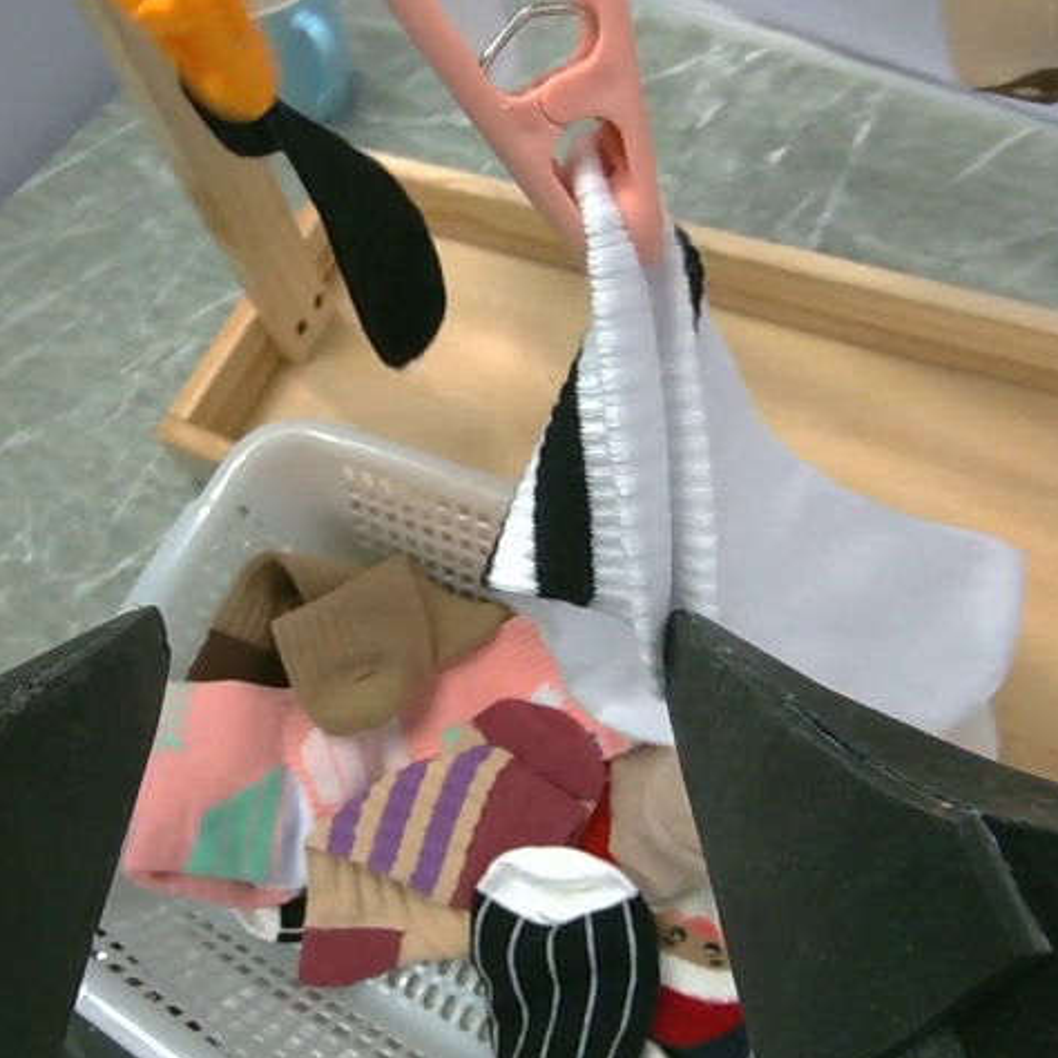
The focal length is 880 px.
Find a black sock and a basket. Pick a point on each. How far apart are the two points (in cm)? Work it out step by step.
Black sock: at (570, 987), depth: about 36.9 cm
Basket: at (184, 987), depth: about 35.9 cm
Difference across the image: about 16.1 cm
Depth difference = 36.9 - 35.9 = 1.0 cm
Total distance = sqrt(difference across the image^2 + depth difference^2) = sqrt(16.1^2 + 1.0^2) = 16.1 cm
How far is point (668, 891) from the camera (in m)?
0.375
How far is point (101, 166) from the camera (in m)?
0.691
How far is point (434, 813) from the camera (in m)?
0.401
